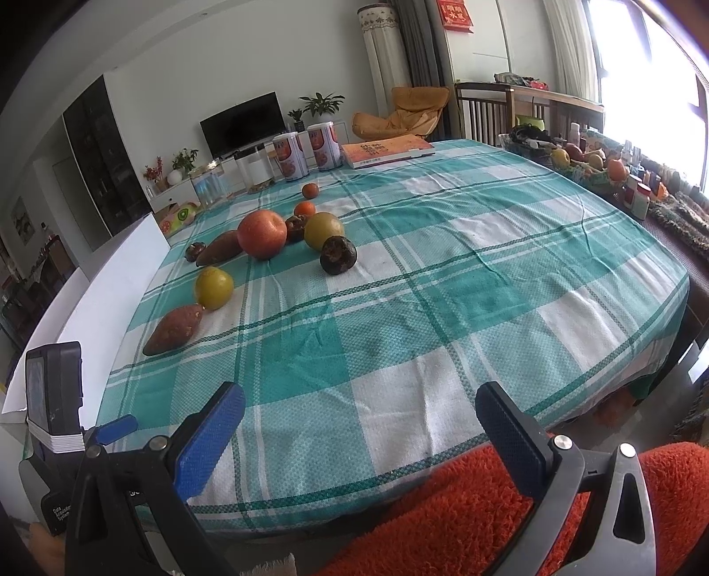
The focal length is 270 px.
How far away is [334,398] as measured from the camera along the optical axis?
0.189 metres

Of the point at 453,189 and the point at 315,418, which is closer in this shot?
the point at 315,418

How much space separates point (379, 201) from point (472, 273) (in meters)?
0.220

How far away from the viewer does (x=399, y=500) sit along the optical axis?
0.138m

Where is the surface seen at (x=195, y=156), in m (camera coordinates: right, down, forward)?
(-1.798, -1.639, 2.274)

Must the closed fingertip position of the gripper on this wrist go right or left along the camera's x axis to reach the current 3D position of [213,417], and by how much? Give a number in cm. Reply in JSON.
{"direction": "left", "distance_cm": 5.3}

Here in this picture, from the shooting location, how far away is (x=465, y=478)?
11.9 cm

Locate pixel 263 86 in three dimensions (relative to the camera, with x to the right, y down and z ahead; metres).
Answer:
(-0.992, -2.271, 2.019)

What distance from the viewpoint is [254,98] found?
6.771 feet

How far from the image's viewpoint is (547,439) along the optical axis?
0.062 metres

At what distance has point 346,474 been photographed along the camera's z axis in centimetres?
14.8

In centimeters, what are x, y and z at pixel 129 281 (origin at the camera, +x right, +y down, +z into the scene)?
(-39.1, -4.0, 34.1)

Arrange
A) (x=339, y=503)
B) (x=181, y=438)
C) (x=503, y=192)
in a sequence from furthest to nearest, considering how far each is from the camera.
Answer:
(x=503, y=192)
(x=339, y=503)
(x=181, y=438)

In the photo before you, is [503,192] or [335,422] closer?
[335,422]

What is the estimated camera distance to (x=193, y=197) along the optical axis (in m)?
2.454

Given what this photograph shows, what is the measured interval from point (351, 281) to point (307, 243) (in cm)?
8.6

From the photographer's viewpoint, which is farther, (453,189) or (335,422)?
(453,189)

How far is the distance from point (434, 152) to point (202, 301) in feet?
1.908

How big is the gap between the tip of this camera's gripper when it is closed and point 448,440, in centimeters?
7.7

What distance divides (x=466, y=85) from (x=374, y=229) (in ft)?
7.433

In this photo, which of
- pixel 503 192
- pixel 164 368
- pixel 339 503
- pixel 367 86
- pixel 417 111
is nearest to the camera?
pixel 339 503

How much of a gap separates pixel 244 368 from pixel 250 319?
0.063 metres

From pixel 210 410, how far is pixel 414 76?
117.44 inches

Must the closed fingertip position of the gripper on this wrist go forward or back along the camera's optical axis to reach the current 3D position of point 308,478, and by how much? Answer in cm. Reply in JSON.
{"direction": "forward", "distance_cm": 1.9}

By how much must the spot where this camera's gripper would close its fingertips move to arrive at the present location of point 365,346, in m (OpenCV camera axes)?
(0.004, -0.003, 0.089)

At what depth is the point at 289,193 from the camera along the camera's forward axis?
20.92 inches

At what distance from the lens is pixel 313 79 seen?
209.0 centimetres
